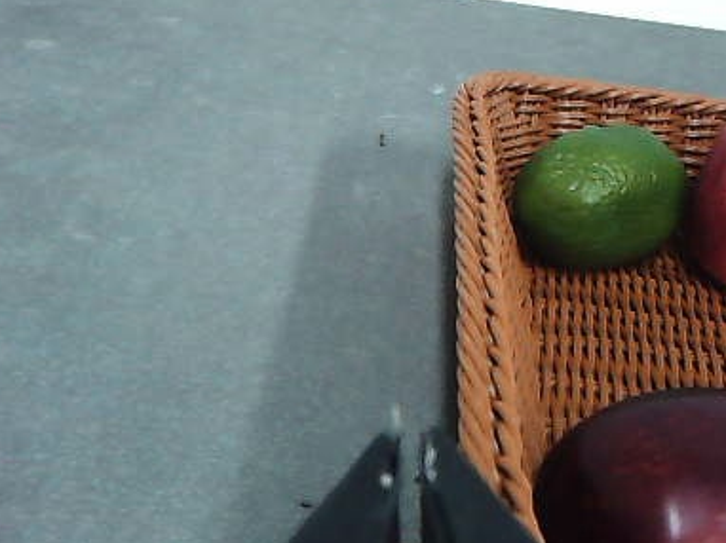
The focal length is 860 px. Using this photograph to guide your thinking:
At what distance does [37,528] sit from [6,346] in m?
0.082

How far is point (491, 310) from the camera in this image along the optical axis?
245 millimetres

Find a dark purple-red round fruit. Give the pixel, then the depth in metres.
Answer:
[685, 509], 0.190 metres

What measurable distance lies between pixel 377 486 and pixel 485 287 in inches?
6.03

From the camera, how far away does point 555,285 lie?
1.152ft

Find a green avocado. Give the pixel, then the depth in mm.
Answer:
(603, 194), 328 mm

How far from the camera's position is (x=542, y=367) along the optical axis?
0.308m

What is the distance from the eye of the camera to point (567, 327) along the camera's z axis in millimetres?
331

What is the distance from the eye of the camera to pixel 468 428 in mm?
207

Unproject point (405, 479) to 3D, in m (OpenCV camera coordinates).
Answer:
(0.006, 0.027, 0.111)

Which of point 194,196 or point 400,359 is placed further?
point 194,196

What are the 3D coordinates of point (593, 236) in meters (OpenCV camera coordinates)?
(0.091, -0.014, 0.333)

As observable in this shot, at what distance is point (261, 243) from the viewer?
1.246ft

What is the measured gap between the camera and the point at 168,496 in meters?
0.265

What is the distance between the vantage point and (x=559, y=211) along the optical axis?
1.086 ft

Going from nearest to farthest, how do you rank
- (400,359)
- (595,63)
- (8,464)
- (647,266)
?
(8,464)
(400,359)
(647,266)
(595,63)

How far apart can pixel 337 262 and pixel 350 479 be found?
10.38 inches

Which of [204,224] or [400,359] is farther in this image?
[204,224]
